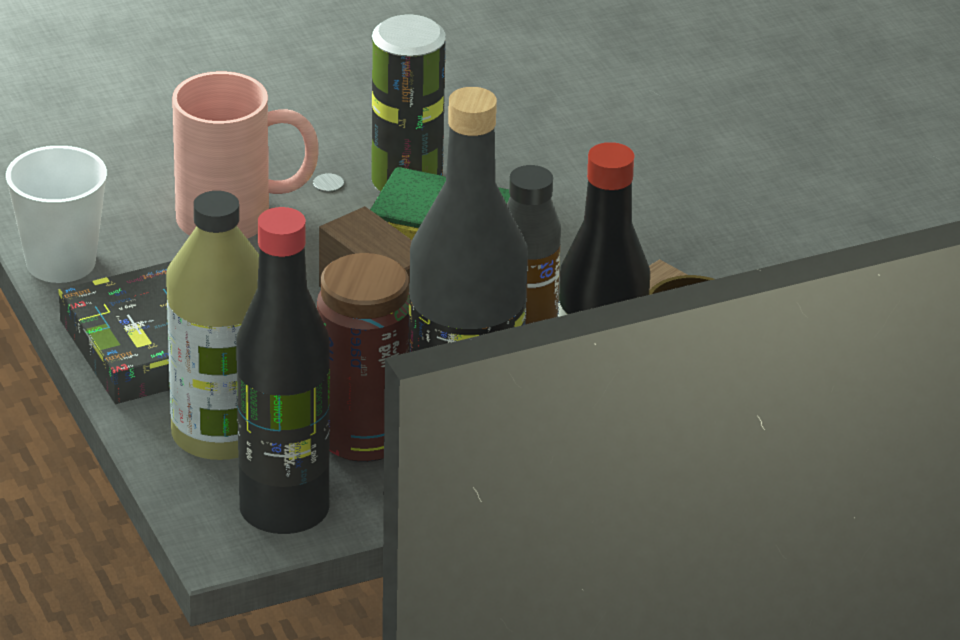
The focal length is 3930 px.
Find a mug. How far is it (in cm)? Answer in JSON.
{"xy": [230, 145], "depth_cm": 280.6}
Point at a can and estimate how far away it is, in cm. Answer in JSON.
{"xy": [407, 97], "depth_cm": 284.5}
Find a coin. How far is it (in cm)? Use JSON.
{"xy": [328, 183], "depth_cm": 291.7}
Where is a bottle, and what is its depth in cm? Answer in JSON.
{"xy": [208, 326], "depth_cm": 258.5}
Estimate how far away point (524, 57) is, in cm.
306.6
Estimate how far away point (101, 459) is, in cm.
268.1
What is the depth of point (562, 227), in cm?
288.1
